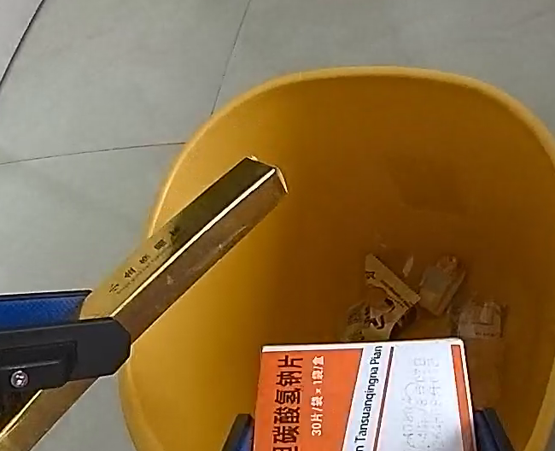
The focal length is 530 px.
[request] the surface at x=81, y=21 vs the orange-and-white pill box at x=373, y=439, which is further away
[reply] The surface at x=81, y=21
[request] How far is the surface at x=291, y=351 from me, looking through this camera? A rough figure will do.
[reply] ~12 centimetres
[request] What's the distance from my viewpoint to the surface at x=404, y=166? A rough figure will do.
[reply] ~32 centimetres
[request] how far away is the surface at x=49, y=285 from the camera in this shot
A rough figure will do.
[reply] ~89 centimetres
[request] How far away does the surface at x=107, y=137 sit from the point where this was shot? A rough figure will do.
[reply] ~94 centimetres
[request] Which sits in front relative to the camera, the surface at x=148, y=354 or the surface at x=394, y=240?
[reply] The surface at x=148, y=354
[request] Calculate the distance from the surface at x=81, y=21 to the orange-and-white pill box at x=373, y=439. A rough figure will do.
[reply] ~129 centimetres
